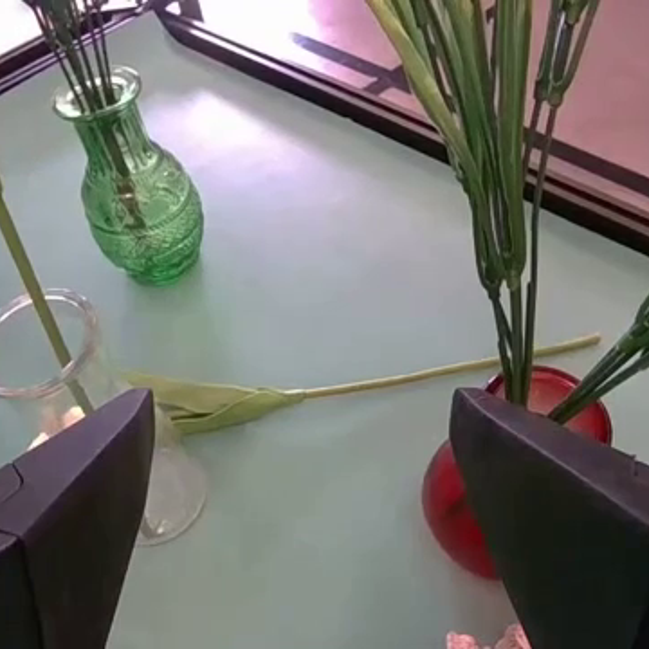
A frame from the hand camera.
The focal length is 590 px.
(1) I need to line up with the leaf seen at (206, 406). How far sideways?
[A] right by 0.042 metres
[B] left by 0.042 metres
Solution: B
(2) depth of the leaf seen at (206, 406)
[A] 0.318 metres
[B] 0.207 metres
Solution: A
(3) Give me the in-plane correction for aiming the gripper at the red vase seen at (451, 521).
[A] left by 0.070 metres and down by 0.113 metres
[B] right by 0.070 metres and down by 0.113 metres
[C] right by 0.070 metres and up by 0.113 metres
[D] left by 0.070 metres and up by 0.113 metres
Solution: B
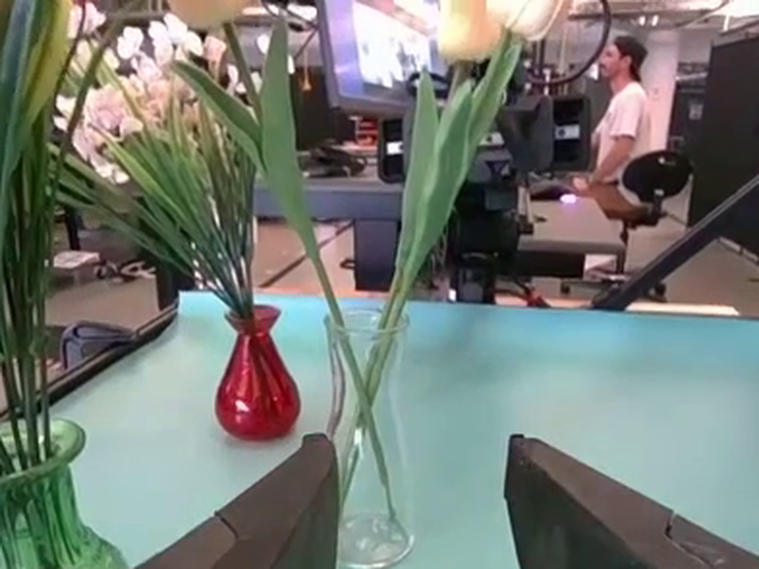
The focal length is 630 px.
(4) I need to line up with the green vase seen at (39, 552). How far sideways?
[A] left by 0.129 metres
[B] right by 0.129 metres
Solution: A
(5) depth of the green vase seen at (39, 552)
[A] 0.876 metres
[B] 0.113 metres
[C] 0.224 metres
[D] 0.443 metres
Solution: C
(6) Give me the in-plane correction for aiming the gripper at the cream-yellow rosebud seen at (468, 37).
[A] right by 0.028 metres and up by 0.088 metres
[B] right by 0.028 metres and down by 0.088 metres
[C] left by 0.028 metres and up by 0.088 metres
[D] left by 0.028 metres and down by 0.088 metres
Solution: A
